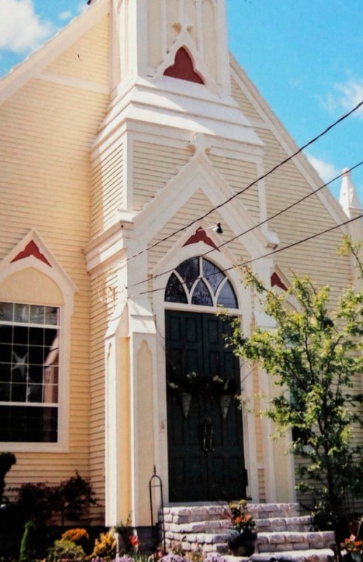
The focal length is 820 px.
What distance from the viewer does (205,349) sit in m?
17.2

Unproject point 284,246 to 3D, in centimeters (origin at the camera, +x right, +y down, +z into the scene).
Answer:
(254, -84, 2023)

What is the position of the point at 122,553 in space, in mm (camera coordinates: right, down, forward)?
(-1021, 4750, 14597)

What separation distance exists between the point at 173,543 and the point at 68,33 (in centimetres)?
1220

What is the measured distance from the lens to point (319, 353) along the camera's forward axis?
1104 centimetres

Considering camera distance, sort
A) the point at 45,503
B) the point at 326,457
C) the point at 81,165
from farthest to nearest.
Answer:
the point at 81,165 > the point at 45,503 > the point at 326,457

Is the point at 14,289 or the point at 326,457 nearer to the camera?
the point at 326,457

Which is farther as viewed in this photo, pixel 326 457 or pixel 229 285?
pixel 229 285

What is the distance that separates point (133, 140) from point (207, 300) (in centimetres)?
383

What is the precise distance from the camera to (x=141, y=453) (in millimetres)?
15397

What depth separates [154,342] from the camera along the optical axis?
16.1 m

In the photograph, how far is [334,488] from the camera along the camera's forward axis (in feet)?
36.3

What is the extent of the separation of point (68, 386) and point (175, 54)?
8466mm

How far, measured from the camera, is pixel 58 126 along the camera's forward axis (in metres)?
19.1

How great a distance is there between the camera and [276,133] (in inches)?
852

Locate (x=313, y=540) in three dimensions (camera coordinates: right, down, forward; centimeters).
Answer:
(224, 439, 1410)

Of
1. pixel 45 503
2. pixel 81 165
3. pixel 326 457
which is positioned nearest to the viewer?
pixel 326 457

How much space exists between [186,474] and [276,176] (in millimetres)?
8308

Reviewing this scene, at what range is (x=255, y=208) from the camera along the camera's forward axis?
1895cm

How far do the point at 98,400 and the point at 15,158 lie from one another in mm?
5660

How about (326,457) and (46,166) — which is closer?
(326,457)

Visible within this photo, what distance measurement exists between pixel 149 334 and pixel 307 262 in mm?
6022

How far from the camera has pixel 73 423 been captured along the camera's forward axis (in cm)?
1729
